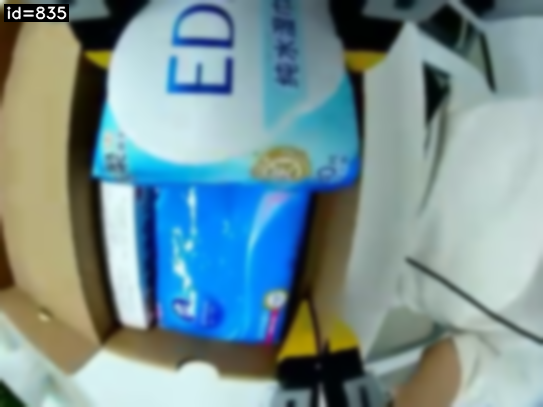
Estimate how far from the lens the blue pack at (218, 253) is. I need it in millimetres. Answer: roughly 144 millimeters
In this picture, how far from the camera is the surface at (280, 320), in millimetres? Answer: roughly 159 millimeters
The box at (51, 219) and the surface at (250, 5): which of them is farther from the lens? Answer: the box at (51, 219)
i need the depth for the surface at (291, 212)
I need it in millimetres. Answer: roughly 141 millimeters
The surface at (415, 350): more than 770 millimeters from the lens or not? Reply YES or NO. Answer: NO
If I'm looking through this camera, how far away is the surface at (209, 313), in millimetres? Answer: roughly 153 millimeters
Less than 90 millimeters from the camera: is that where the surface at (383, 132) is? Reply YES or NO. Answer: NO
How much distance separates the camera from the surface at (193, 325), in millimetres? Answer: roughly 157 millimeters
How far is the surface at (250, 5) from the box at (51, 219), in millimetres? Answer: roughly 164 millimeters
